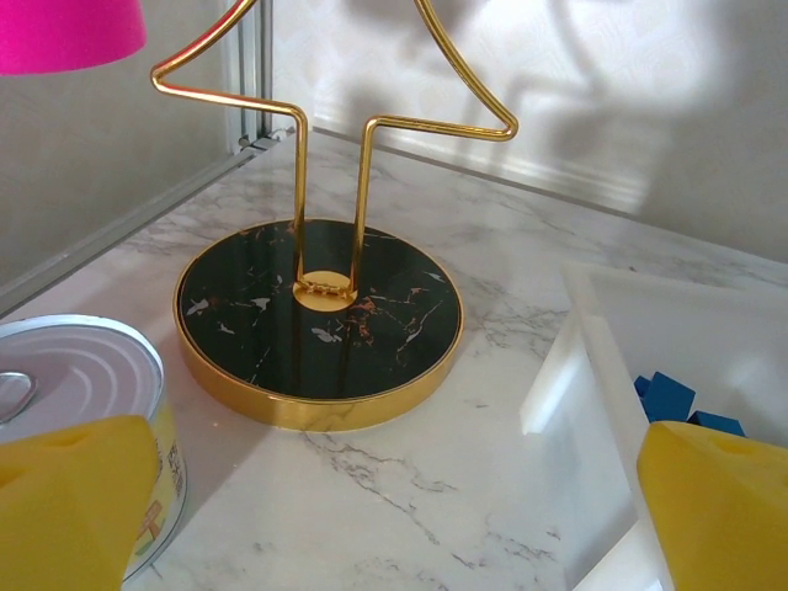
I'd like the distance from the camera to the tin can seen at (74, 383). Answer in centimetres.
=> 14.9 cm.
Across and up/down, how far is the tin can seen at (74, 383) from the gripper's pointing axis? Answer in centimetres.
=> Left: 10.1 cm, then down: 2.5 cm.
